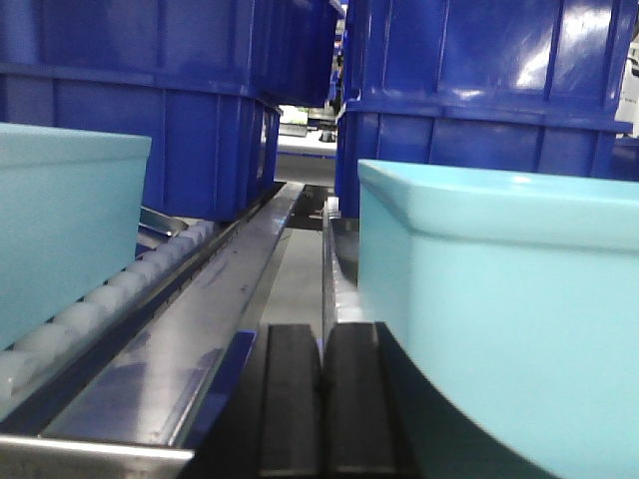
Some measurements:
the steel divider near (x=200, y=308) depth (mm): 351
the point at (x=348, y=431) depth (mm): 77
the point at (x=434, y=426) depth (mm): 78
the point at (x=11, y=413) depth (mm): 218
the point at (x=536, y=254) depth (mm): 181
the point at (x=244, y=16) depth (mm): 568
